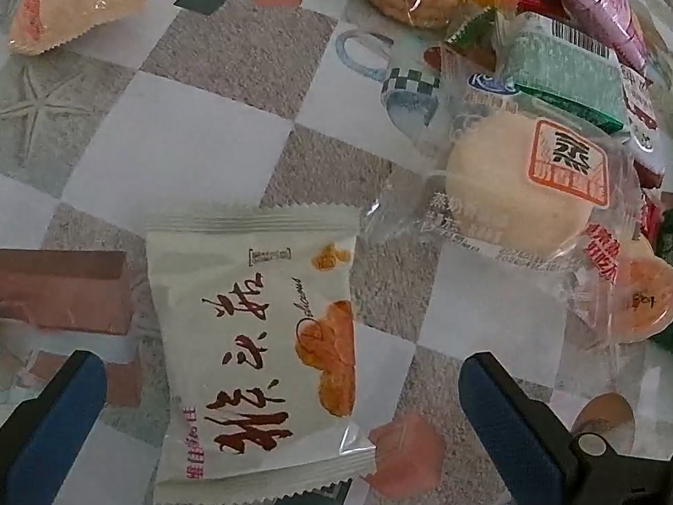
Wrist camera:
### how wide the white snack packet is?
About 5.1 centimeters.

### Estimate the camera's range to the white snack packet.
The white snack packet sits about 10.7 centimeters away.

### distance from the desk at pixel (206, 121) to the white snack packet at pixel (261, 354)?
My estimate is 8.5 centimeters.

